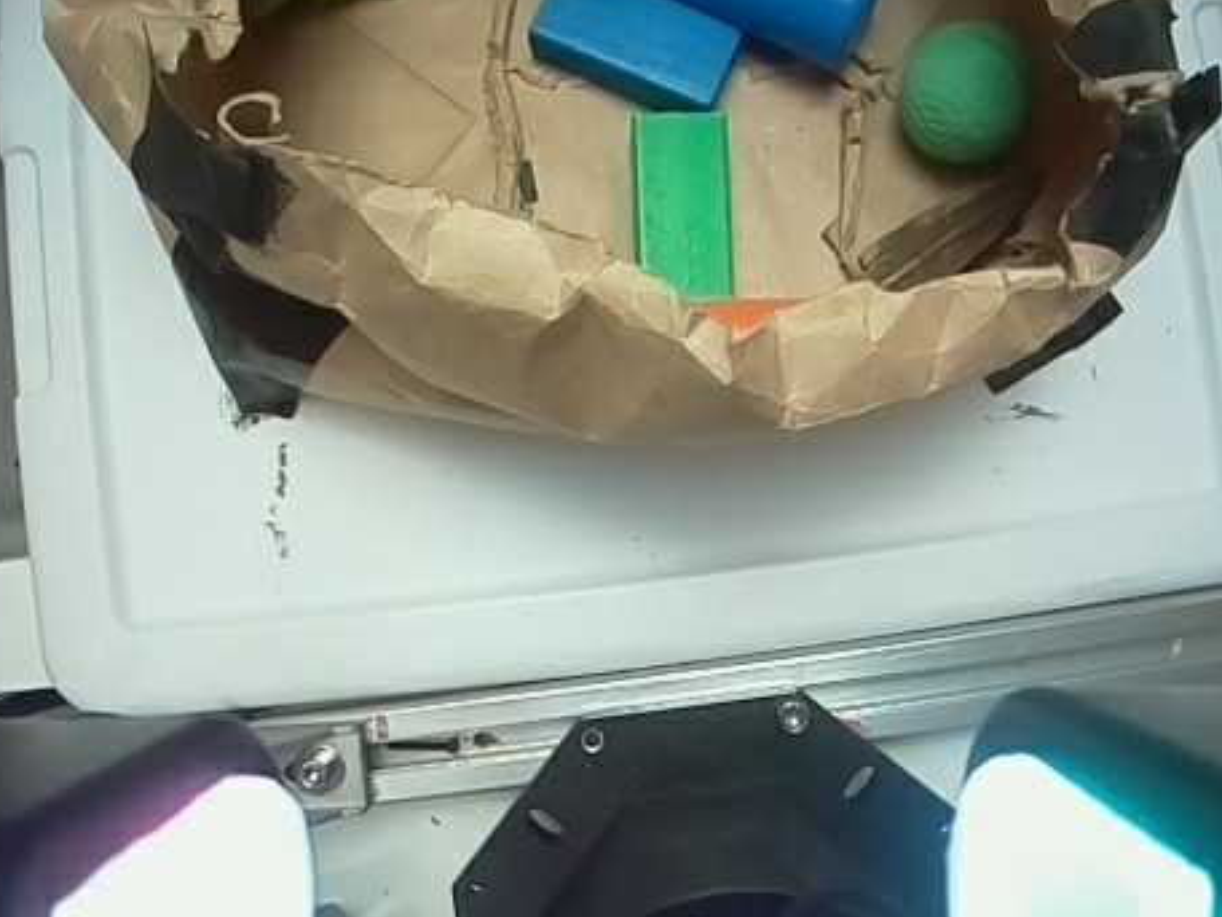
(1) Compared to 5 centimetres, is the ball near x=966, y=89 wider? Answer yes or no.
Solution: No.
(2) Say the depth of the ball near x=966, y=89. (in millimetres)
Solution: Approx. 248 millimetres.
